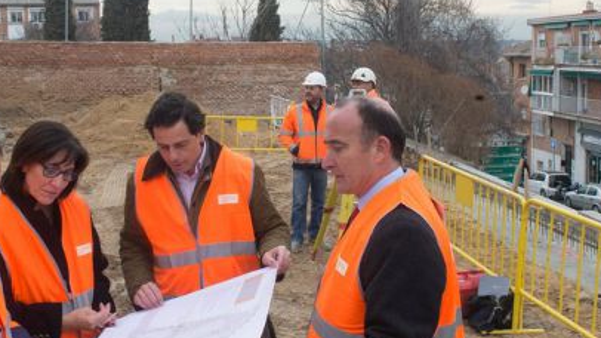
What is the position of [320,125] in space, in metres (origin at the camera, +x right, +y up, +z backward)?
(0.20, 0.46, -9.04)

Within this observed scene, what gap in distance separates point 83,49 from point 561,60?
3467 cm

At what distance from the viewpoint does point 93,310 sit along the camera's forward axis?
323 cm

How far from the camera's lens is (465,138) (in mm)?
40101

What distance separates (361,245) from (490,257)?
5.95 m

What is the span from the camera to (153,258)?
3.63 m

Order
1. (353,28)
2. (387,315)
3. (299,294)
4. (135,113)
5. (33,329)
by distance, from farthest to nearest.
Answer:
(353,28)
(135,113)
(299,294)
(33,329)
(387,315)

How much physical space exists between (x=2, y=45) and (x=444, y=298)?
25.4 meters

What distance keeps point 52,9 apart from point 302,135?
3429cm

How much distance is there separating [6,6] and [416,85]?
47.9 m

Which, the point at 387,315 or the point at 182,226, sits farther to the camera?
the point at 182,226

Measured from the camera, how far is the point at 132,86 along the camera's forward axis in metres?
27.1

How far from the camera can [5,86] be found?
1004 inches

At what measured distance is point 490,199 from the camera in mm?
7691

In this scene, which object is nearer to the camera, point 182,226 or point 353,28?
point 182,226

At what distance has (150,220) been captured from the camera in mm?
3577

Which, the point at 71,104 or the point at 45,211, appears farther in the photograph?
the point at 71,104

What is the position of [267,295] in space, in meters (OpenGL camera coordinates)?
(-0.11, -0.41, -2.80)

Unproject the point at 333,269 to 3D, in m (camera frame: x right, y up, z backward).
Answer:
(0.10, -0.29, -2.53)

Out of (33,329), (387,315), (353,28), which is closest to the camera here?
(387,315)

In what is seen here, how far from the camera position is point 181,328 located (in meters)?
2.82

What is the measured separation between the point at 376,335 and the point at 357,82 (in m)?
6.63

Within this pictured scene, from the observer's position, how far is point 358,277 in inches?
93.7
